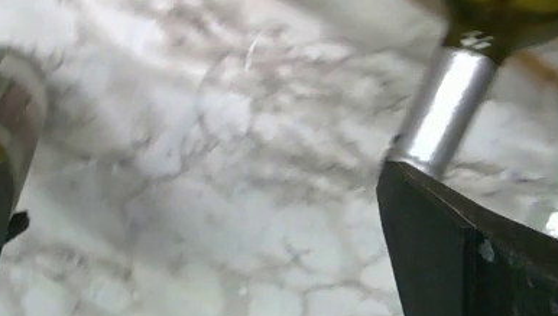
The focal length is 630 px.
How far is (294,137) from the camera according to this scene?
0.457m

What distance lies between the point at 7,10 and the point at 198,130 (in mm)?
204

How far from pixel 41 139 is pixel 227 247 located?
0.580ft

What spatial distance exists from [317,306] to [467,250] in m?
0.355

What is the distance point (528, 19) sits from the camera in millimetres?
276

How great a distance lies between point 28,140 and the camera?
13.15 inches

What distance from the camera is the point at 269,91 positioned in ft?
1.516

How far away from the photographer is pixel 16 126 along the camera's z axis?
12.72 inches

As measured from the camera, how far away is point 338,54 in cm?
45.4

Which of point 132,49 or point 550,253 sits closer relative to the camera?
point 550,253

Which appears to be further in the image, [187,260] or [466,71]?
[187,260]

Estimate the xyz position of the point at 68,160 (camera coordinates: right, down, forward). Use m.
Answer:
(-0.168, 0.002, 0.489)

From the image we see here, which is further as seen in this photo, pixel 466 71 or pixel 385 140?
pixel 385 140

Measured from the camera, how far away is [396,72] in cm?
44.6

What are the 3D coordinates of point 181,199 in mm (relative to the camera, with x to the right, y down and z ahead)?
(-74, 31, 469)

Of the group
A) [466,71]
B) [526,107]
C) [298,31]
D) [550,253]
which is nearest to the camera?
[550,253]

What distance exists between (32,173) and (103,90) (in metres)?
0.090

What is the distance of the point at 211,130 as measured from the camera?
0.468 meters

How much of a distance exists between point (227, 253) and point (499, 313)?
376 millimetres

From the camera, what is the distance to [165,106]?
476 mm

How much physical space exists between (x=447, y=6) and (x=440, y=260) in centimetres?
20.5

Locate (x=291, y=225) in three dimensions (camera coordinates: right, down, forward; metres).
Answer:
(0.007, 0.047, 0.453)

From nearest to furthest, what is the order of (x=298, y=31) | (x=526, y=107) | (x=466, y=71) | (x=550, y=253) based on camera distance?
1. (x=550, y=253)
2. (x=466, y=71)
3. (x=526, y=107)
4. (x=298, y=31)
